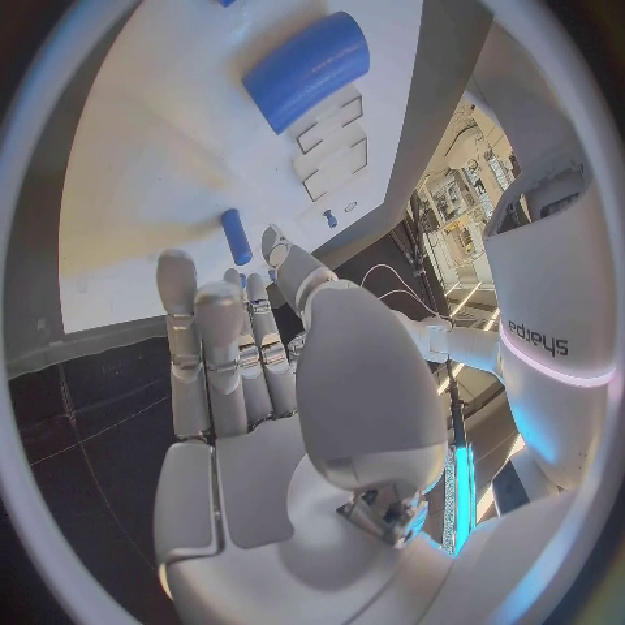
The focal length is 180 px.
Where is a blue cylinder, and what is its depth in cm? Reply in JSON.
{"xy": [231, 220], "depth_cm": 13.2}
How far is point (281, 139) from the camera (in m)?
0.111
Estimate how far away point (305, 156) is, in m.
0.124
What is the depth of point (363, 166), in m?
0.156
